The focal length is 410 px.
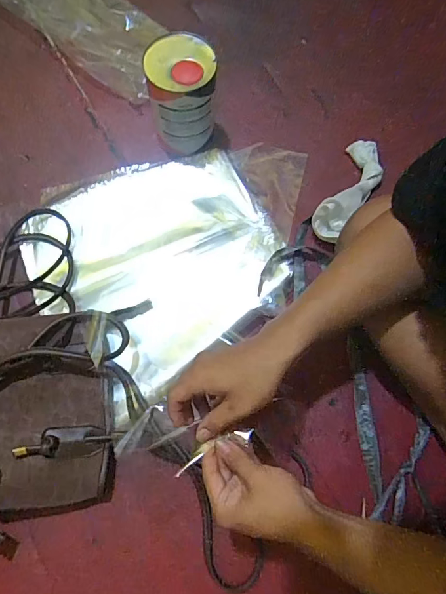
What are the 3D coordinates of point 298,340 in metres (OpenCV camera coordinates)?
(0.074, 0.043, 0.404)

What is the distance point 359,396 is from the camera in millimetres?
573

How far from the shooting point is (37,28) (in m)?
0.742

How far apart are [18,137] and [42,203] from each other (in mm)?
153

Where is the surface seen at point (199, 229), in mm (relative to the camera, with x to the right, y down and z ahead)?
(-35, -102, 620)

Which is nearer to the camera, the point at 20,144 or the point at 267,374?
the point at 267,374

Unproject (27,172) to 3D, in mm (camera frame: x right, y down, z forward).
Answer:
(-322, -206, 675)

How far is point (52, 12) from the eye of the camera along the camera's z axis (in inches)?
29.73

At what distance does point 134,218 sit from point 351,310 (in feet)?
1.285

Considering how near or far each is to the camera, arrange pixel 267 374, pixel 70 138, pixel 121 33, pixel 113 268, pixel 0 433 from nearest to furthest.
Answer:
pixel 267 374
pixel 0 433
pixel 113 268
pixel 70 138
pixel 121 33

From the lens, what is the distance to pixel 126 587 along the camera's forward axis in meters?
0.517

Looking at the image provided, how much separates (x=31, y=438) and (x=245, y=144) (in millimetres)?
563

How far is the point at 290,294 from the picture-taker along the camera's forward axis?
61.3cm

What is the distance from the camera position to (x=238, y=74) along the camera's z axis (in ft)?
2.334

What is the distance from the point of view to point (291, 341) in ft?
1.331

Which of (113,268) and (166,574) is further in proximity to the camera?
(113,268)

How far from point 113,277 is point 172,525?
351mm

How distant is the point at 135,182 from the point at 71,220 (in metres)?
0.117

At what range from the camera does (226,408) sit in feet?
1.299

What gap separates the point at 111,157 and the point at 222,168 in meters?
0.185

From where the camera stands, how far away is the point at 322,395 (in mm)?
575

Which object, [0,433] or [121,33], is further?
[121,33]

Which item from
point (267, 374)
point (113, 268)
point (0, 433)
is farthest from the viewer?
point (113, 268)
